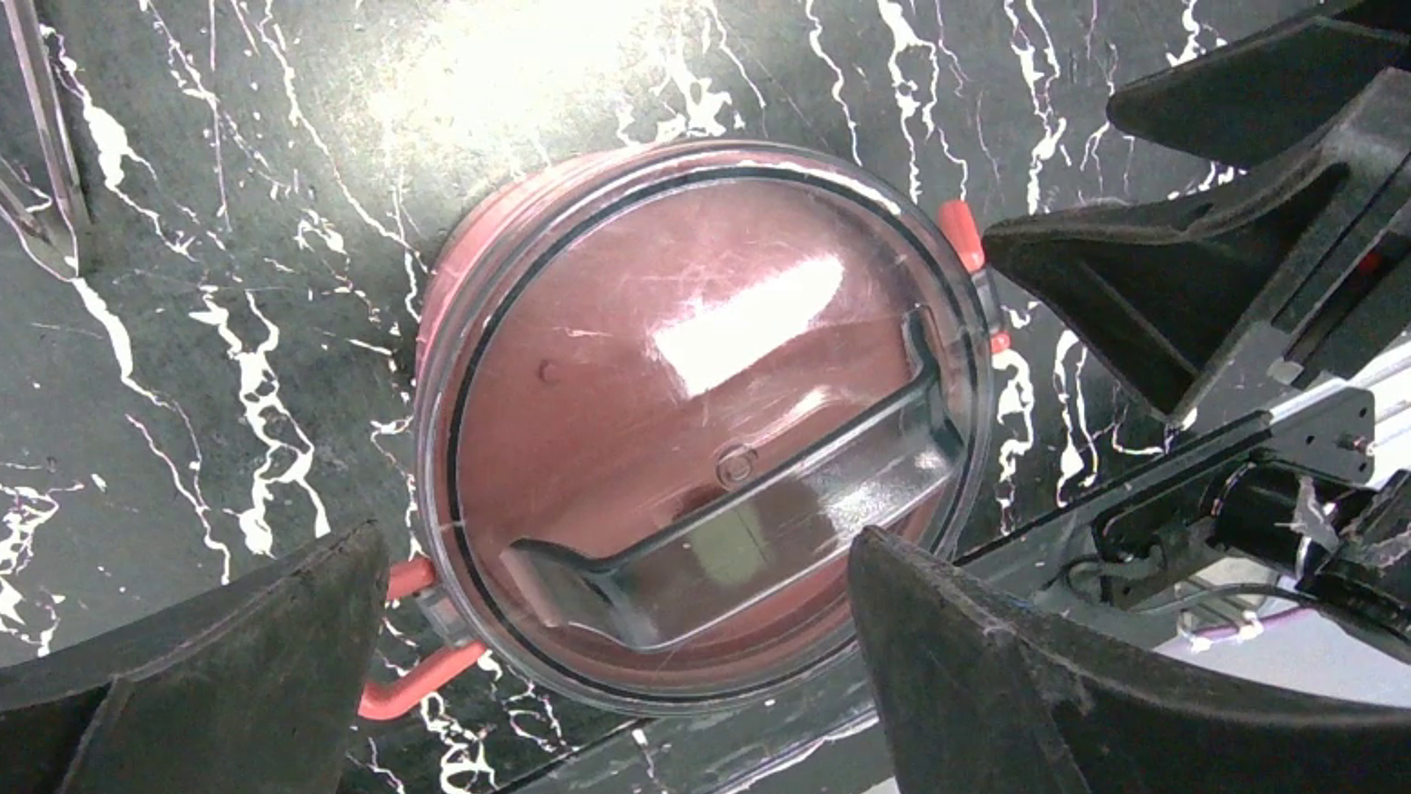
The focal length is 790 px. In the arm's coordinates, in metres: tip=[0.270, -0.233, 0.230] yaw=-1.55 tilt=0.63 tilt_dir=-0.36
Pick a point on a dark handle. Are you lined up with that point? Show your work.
Dark handle: at (725, 531)
Going straight down, the gripper lands at: (581, 485)
Offset right in the picture ≈ 0.023 m
Offset up in the picture ≈ -0.001 m
Picture right, in the arm's axes = (cos(yaw), sin(yaw)) = (cos(-1.55), sin(-1.55)) = (0.021, -1.000)
Picture up, in the arm's axes = (-sin(yaw), cos(yaw)) = (1.000, 0.021)
Move = offset right * picture right + offset up * picture up = 0.023 * (0.021, -1.000) + (-0.001) * (1.000, 0.021) = (-0.001, -0.023) m
Target = tip + move = (0.270, -0.233) + (-0.001, -0.023) = (0.269, -0.256) m
Length of the move = sqrt((-0.001)^2 + (-0.023)^2) = 0.023 m
Lined up (within 0.02 m)? 0.023 >= 0.02, so no
